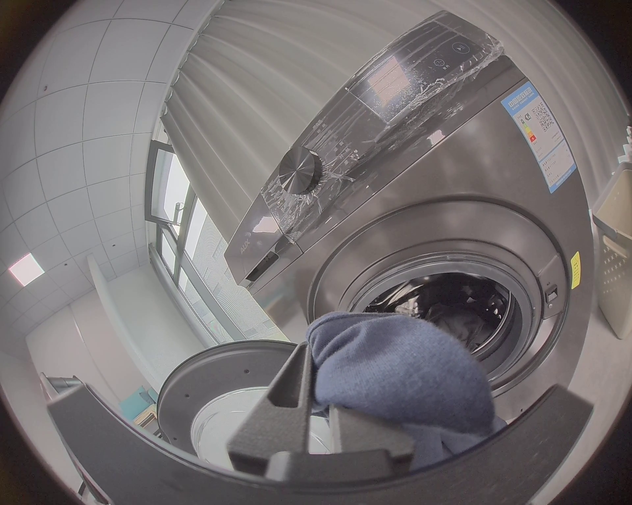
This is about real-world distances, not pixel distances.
Determine the distance from point [400, 309] to point [168, 268]. No need to be exact. Tell me briefly. -> Somewhere around 402 centimeters.
For this image, determine the depth of point [454, 193]. No need to be exact. Tell me briefly. -> Estimated at 14 centimeters.
How far from the camera would you say point [171, 213] is? No need to be exact. Tell me briefly. -> Depth: 207 centimeters.
Compare point [400, 309] with point [173, 326]: which one is closer to the camera? Tell me briefly. -> Point [400, 309] sits closer.
Depth of point [355, 276] from the viewer? No need to be exact. Tell me briefly. -> Depth: 24 centimeters.
Can you tell how far point [181, 225] is from the camera? No need to be exact. Tell me briefly. -> Depth: 195 centimeters.
Check whether the distance from the camera to point [168, 268] is below 210 centimeters. Answer yes or no. -> no
